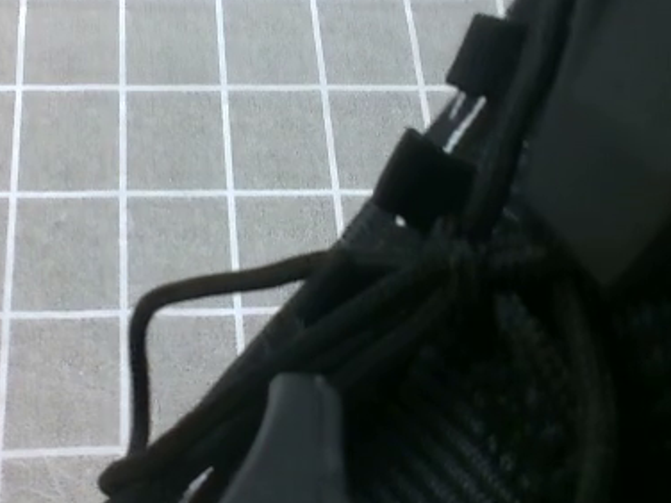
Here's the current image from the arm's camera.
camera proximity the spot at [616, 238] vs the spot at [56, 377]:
The spot at [616, 238]
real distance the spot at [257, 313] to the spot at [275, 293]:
1.0 cm
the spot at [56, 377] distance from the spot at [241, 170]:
10.4 cm
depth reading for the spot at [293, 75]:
42.3 cm
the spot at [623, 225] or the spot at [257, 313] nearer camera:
The spot at [623, 225]
